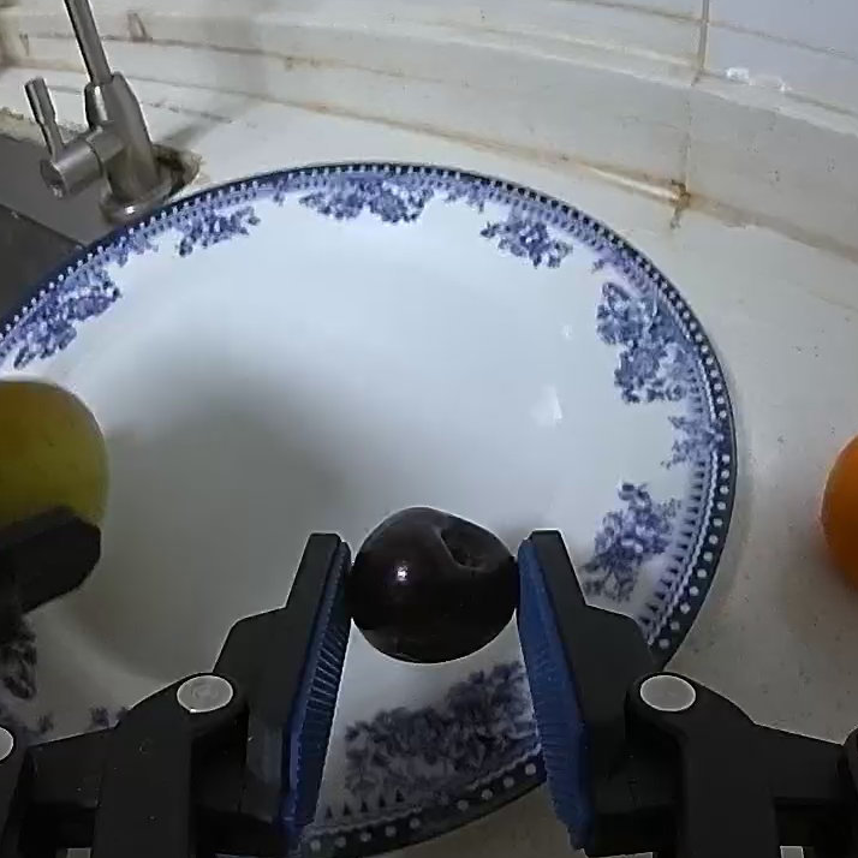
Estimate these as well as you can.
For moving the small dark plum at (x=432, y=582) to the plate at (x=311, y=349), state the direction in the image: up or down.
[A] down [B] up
B
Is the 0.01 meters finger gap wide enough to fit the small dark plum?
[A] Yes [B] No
B
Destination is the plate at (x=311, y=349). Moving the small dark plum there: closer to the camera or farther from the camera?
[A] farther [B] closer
A
